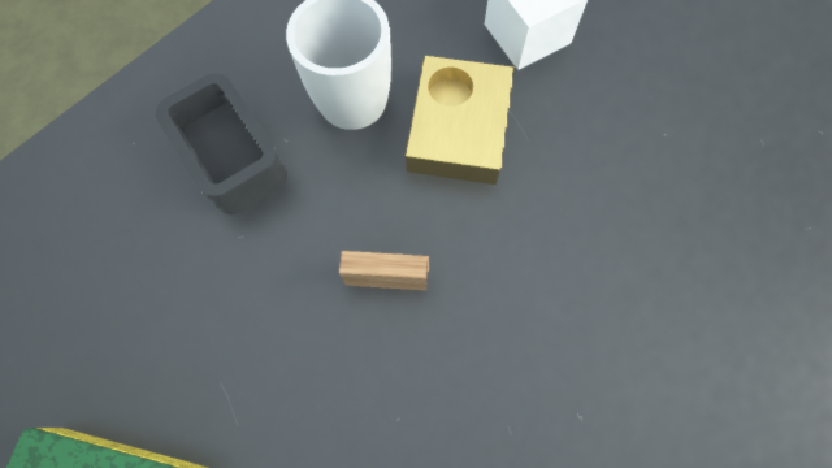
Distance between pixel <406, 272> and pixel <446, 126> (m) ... 0.10 meters
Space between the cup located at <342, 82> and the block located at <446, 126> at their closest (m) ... 0.02 meters
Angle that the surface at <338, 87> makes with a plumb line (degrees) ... 1°
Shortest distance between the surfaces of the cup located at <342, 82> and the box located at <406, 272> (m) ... 0.09 meters
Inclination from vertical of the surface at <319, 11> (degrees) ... 0°
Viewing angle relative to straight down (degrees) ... 19°
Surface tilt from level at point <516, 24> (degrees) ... 89°
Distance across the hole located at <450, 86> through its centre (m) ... 0.03 meters
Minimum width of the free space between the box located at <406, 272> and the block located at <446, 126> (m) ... 0.07 meters
